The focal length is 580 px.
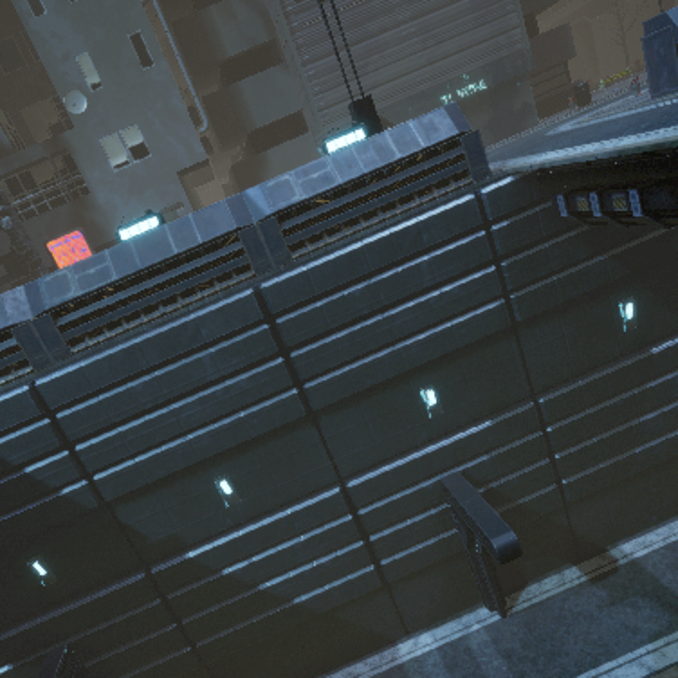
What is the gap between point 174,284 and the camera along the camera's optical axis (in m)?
14.6

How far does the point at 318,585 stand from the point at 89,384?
8576 millimetres

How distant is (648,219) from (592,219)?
2.26 metres

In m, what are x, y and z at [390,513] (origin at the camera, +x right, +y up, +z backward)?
(1.46, -5.07, -16.26)

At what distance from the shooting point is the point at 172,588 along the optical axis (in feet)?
50.8

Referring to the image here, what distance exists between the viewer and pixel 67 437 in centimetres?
1419

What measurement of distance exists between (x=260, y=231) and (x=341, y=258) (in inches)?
82.9

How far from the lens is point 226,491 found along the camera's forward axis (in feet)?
50.2

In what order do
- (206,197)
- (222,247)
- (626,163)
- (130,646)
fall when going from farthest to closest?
(206,197) → (130,646) → (222,247) → (626,163)

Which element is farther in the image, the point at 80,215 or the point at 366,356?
the point at 80,215

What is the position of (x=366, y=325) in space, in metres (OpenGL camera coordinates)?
(0.69, 0.28, -15.05)

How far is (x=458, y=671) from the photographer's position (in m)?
15.7

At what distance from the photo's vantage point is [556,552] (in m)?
17.9

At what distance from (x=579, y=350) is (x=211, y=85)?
22915mm

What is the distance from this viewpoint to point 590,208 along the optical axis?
45.2ft

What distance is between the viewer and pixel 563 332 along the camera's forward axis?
16359mm

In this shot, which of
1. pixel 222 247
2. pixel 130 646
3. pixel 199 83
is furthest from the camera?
pixel 199 83

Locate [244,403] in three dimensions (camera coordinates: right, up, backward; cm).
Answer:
(-249, -172, -1484)

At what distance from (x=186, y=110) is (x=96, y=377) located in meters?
15.1

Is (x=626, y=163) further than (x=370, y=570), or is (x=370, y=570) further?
(x=370, y=570)

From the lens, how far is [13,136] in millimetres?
26733

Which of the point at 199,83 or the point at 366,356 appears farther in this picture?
the point at 199,83

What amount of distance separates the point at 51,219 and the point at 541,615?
24.0 m
